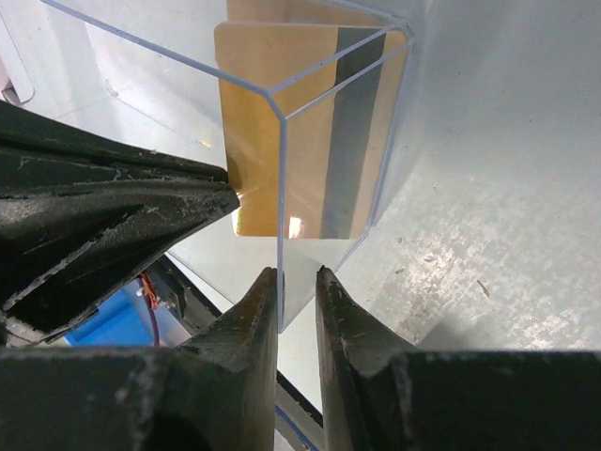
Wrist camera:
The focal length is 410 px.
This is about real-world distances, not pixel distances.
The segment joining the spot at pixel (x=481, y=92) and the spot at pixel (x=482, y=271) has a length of 65 millimetres.
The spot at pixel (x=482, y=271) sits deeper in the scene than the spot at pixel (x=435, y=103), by 21 millimetres.
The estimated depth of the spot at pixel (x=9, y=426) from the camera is 30 millimetres.
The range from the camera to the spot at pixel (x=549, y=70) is 99 millimetres.
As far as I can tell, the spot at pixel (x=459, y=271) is 153 millimetres from the camera.
